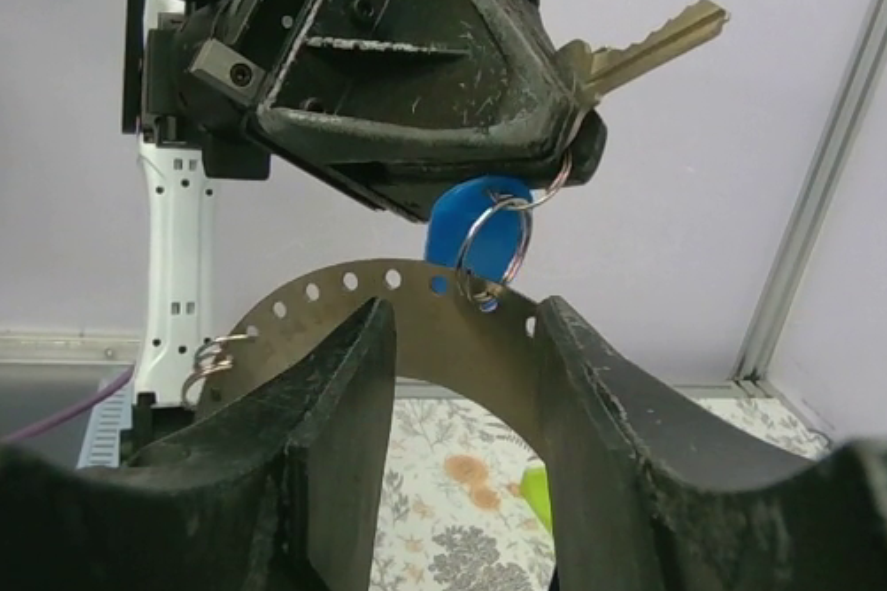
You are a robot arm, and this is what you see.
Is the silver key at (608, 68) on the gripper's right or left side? Right
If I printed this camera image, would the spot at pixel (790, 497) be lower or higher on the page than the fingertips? Lower
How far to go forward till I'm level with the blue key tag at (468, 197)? 1.5 centimeters
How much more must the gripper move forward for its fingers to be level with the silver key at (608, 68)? 2.7 centimeters
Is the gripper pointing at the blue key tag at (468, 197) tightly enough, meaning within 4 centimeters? Yes
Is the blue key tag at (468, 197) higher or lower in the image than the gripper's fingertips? Higher
